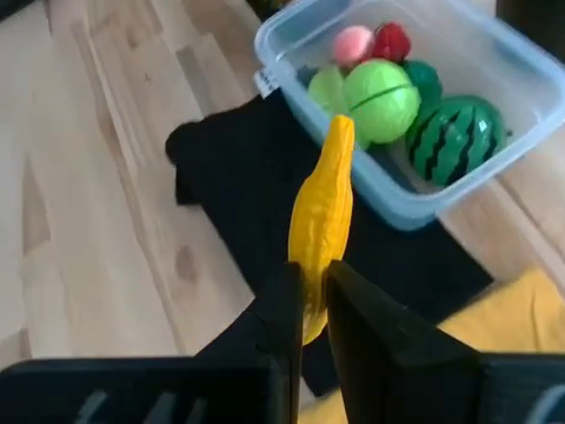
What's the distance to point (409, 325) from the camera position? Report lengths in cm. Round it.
7 cm
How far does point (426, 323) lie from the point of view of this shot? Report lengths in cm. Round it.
7 cm
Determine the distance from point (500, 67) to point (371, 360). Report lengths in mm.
237 mm
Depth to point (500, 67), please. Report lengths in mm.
235 mm
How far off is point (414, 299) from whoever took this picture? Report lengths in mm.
253 mm
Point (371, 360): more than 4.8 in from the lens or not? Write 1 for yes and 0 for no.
0
